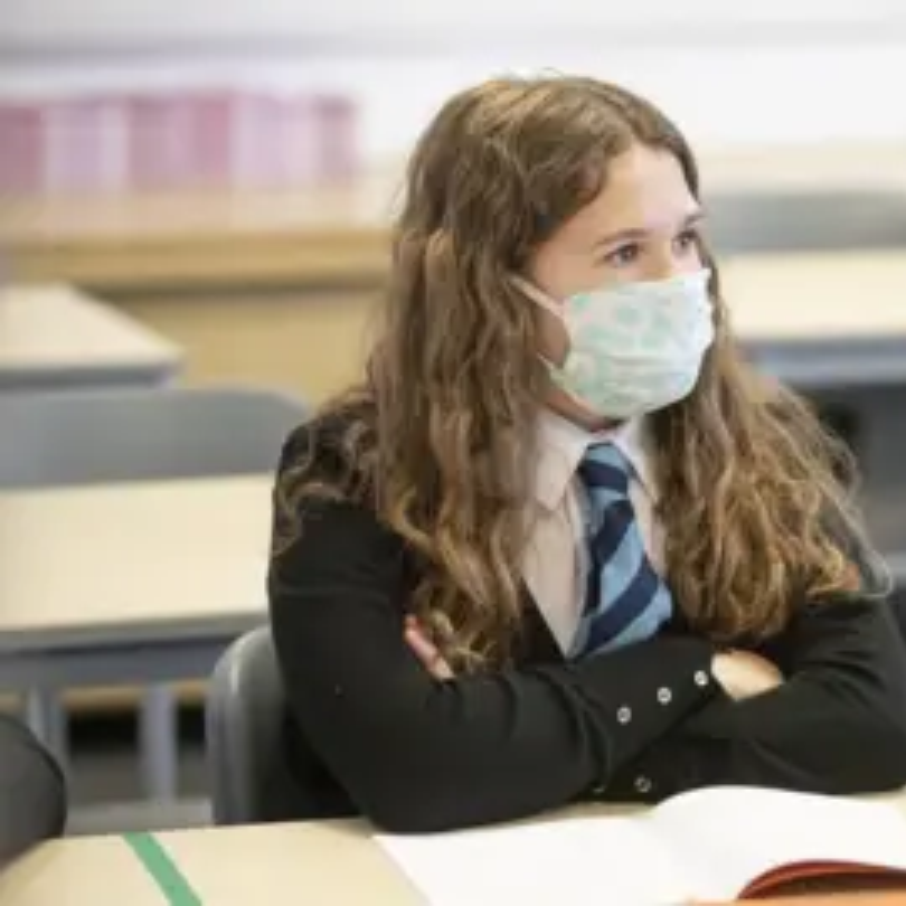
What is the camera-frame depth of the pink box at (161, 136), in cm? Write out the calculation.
Edges: (158, 96), (158, 186)
Physical size parallel to the image plane ~ 14.4 cm
Apparent size = 186 - 96 = 90 px
Focal length ~ 5950 px
Depth = focal length * physical size / apparent size = 5950 * 14.4 / 90 = 952.0 cm
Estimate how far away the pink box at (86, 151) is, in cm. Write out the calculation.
Edges: (86, 98), (86, 191)
Physical size parallel to the image plane ~ 14.9 cm
Apparent size = 191 - 98 = 93 px
Depth = focal length * physical size / apparent size = 5950 * 14.9 / 93 = 953.3 cm
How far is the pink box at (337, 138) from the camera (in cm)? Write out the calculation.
Edges: (334, 96), (340, 179)
Physical size parallel to the image plane ~ 13.5 cm
Apparent size = sqrt((340 - 334)**2 + (179 - 96)**2) = 83 px
Depth = focal length * physical size / apparent size = 5950 * 13.5 / 83 = 967.8 cm
